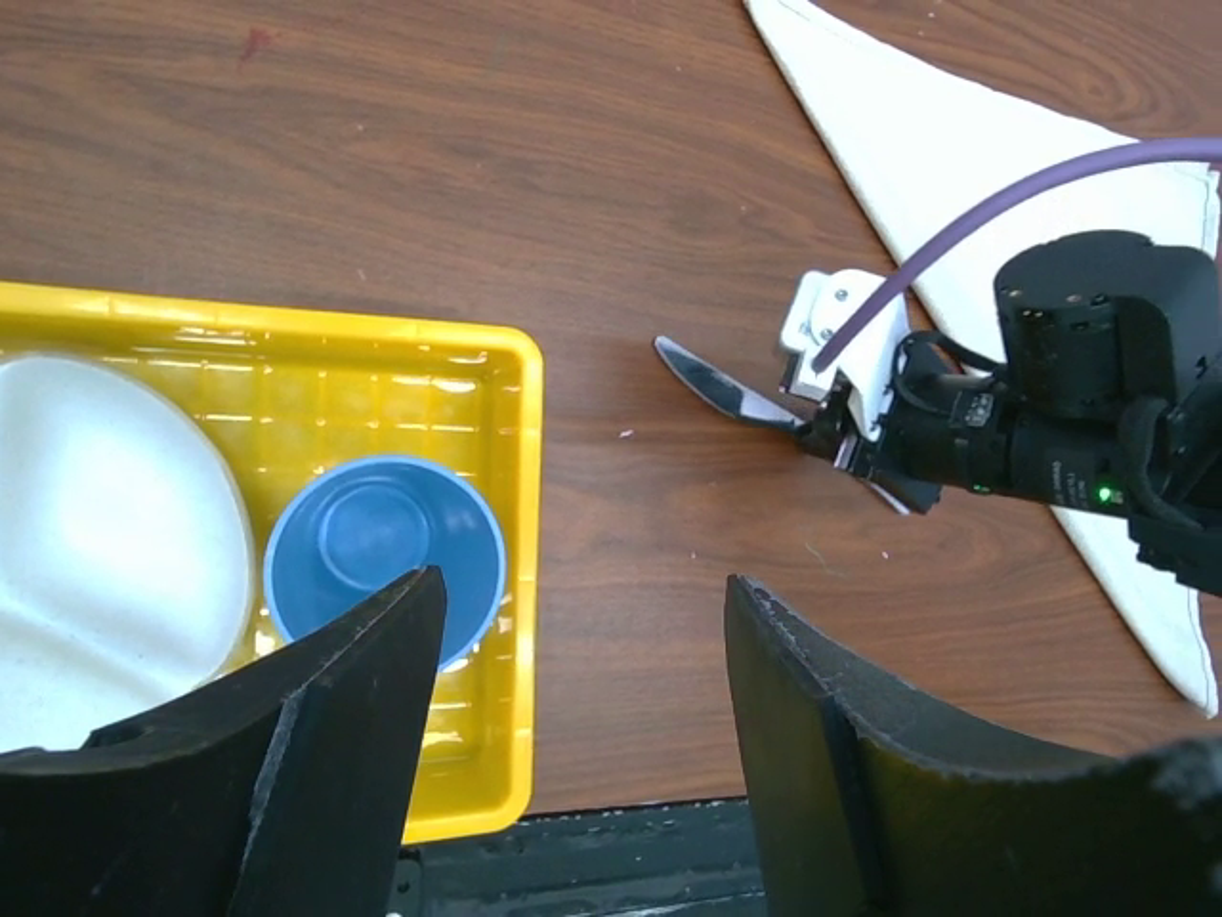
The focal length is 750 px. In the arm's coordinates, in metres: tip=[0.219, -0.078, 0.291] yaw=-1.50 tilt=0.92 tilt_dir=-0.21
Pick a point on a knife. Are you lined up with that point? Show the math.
Knife: pixel (722, 392)
Where the gripper would land, going straight down: (444, 529)
Error right in the picture ≈ 0.172 m
Error up in the picture ≈ 0.078 m
Picture right, in the arm's axes = (cos(yaw), sin(yaw)) = (cos(-1.50), sin(-1.50)) = (0.071, -0.997)
Picture up, in the arm's axes = (-sin(yaw), cos(yaw)) = (0.997, 0.071)
Move = error right × picture right + error up × picture up = 0.172 × (0.071, -0.997) + 0.078 × (0.997, 0.071) = (0.090, -0.166) m
Target = tip + move = (0.219, -0.078) + (0.090, -0.166) = (0.309, -0.244) m
Length of the move = √(0.090² + (-0.166)²) = 0.189 m
Lined up (within 0.02 m)? 0.189 ≥ 0.02, so no
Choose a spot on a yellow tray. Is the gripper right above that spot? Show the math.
Yellow tray: pixel (298, 392)
Where the gripper would land, going straight down: (444, 529)
Error right in the picture ≈ -0.065 m
Error up in the picture ≈ 0.068 m
Picture right, in the arm's axes = (cos(yaw), sin(yaw)) = (cos(-1.50), sin(-1.50)) = (0.071, -0.997)
Picture up, in the arm's axes = (-sin(yaw), cos(yaw)) = (0.997, 0.071)
Move = error right × picture right + error up × picture up = -0.065 × (0.071, -0.997) + 0.068 × (0.997, 0.071) = (0.063, 0.070) m
Target = tip + move = (0.219, -0.078) + (0.063, 0.070) = (0.282, -0.008) m
Length of the move = √(0.063² + 0.070²) = 0.094 m
Lined up (within 0.02 m)? 0.094 ≥ 0.02, so no
